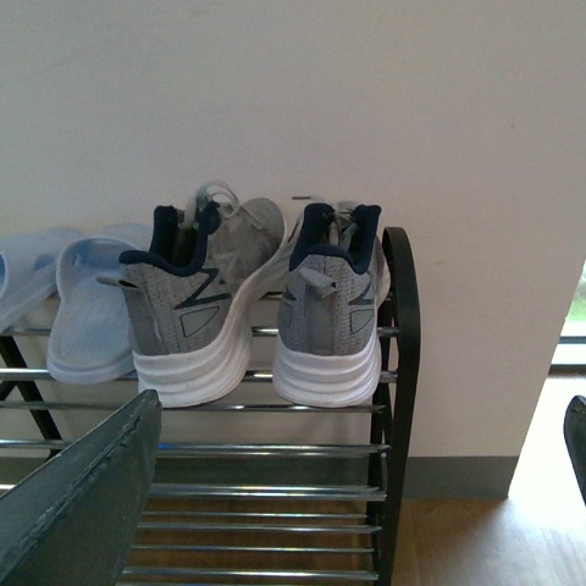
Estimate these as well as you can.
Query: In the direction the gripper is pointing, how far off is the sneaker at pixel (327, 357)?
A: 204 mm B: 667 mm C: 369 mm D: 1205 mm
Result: A
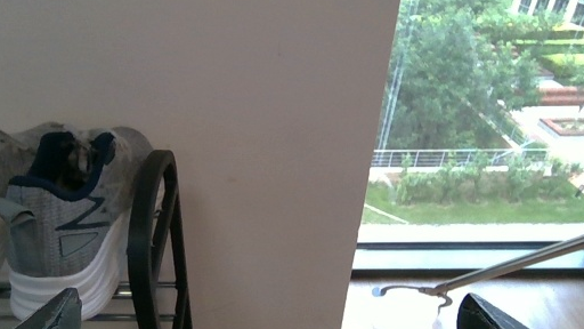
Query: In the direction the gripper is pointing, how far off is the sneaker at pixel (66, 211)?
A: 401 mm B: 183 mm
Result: B
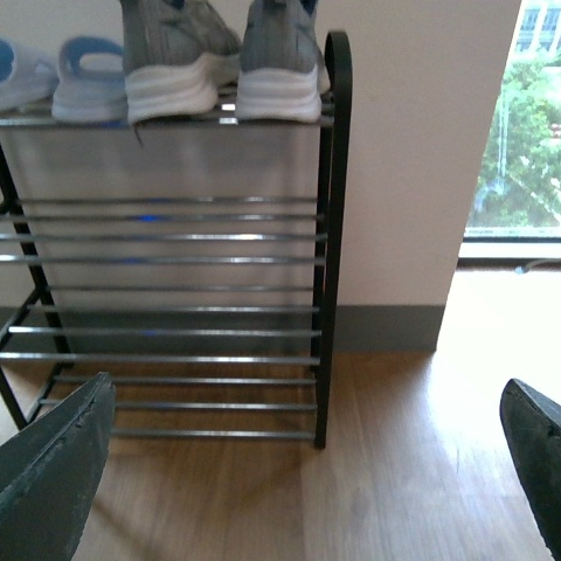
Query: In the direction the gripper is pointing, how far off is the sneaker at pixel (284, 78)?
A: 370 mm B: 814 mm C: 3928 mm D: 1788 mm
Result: A
